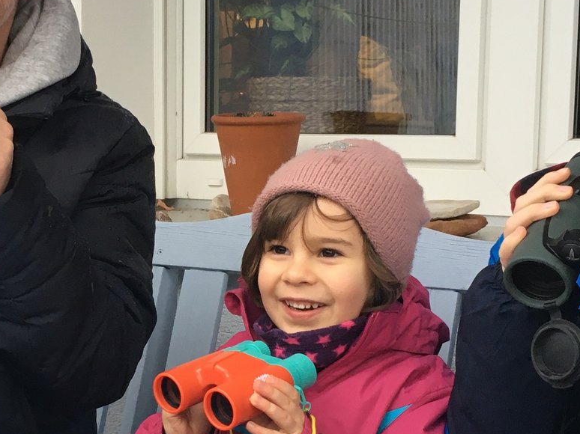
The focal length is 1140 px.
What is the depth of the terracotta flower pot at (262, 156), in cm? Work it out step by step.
Opposite edges: (249, 114), (248, 211)
Actual size ~ 19.9 cm
Apparent size = sqrt((249 - 248)**2 + (211 - 114)**2) = 97 px
Distance from the camera = focal length * actual size / apparent size = 1140 * 19.9 / 97 = 233.9 cm
